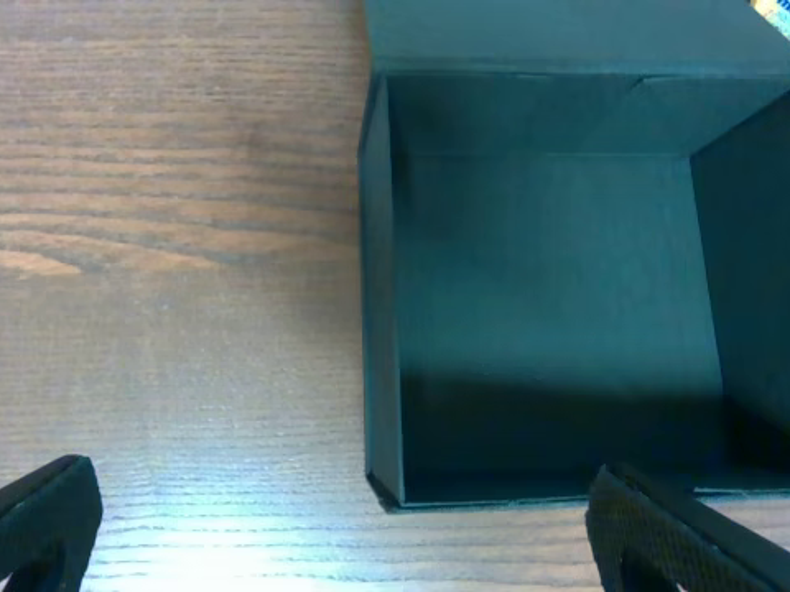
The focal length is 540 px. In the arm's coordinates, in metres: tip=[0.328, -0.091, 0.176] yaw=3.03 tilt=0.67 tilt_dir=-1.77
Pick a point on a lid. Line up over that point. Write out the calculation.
Lid: at (673, 38)
Spot straight below the gripper: (315, 437)
Error right in the picture ~ 0.165 m
Error up in the picture ~ 0.187 m
Picture right, in the arm's axes = (cos(yaw), sin(yaw)) = (cos(3.03), sin(3.03)) = (-0.994, 0.111)
Picture up, in the arm's axes = (-sin(yaw), cos(yaw)) = (-0.111, -0.994)
Move = error right * picture right + error up * picture up = 0.165 * (-0.994, 0.111) + 0.187 * (-0.111, -0.994) = (-0.185, -0.168) m
Goal = tip + move = (0.328, -0.091) + (-0.185, -0.168) = (0.143, -0.259) m
Length of the move = sqrt((-0.185)**2 + (-0.168)**2) = 0.250 m
Lined up before moving (within 0.02 m)? 0.250 >= 0.02, so no
